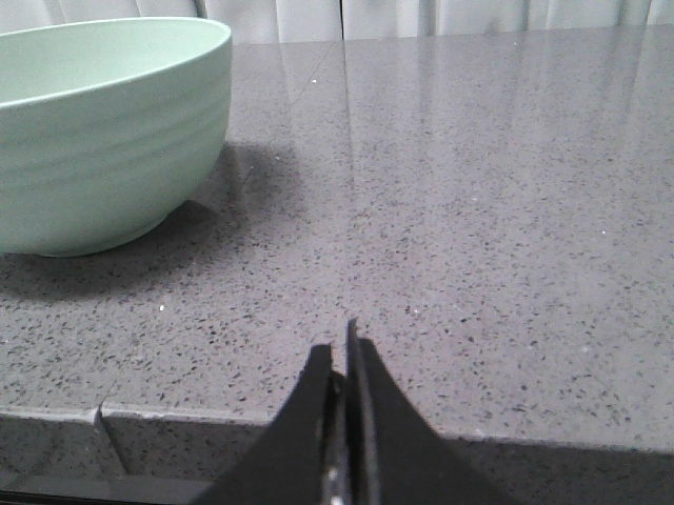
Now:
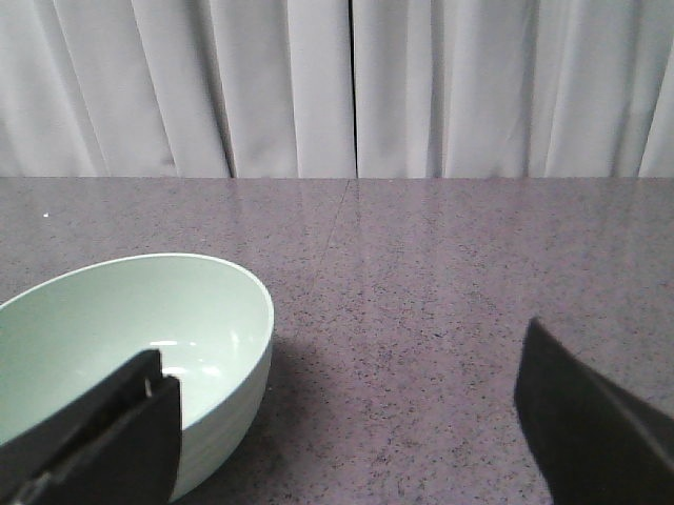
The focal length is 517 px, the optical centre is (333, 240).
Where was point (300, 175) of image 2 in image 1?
[281, 40]
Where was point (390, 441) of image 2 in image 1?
[372, 203]
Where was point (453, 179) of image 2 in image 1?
[447, 35]
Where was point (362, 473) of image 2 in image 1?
[341, 225]
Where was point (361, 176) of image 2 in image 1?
[347, 37]
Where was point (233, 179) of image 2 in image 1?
hidden
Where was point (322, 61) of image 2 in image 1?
out of view
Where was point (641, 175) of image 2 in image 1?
[650, 21]
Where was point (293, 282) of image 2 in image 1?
[269, 107]
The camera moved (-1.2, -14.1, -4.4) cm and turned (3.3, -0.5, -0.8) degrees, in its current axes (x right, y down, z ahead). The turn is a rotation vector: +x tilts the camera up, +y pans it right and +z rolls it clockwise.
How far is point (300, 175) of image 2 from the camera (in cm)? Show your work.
Same point in image 1: (281, 40)
Lens distortion: small
Without the rotation = (281, 40) rotated by (-3.3, 0.5, 0.8) degrees = (289, 73)
Shift in y = 73 - 175 = -102 px
Pixels from centre = 73 - 240 = -167 px
Depth = (focal length * move down - pixels from centre * move ahead) / shift = (517 * (-14.1) - (-167) * (-4.4)) / (-102) = (-7289.7 - 734.8) / (-102) = -8024.5 / (-102) = 78.7 cm
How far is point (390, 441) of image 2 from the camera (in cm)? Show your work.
Same point in image 1: (372, 203)
Lens distortion: small
Without the rotation = (372, 203) rotated by (-3.3, 0.5, 0.8) degrees = (377, 233)
Shift in y = 233 - 441 = -208 px
Pixels from centre = 233 - 240 = -7 px
Depth = (focal length * move down - pixels from centre * move ahead) / shift = (517 * (-14.1) - (-7) * (-4.4)) / (-208) = (-7289.7 - 30.8) / (-208) = -7320.5 / (-208) = 35.2 cm
